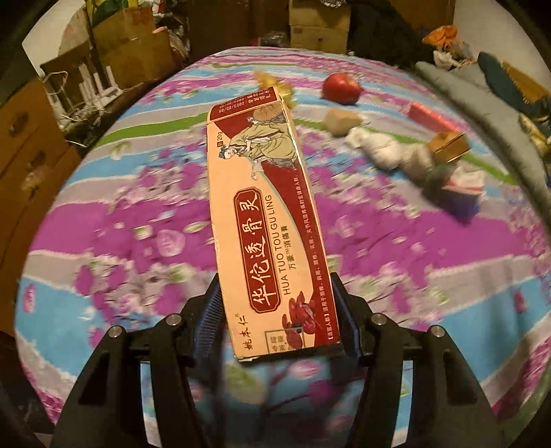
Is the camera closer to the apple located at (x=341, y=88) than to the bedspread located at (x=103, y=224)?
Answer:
No
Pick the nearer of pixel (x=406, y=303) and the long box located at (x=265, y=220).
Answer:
The long box located at (x=265, y=220)
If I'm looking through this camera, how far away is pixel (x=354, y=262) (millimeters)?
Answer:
157 mm
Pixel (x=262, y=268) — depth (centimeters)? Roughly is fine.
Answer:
10 cm
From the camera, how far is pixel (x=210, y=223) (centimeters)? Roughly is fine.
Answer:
18 cm
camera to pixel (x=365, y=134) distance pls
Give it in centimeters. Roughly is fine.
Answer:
25 cm
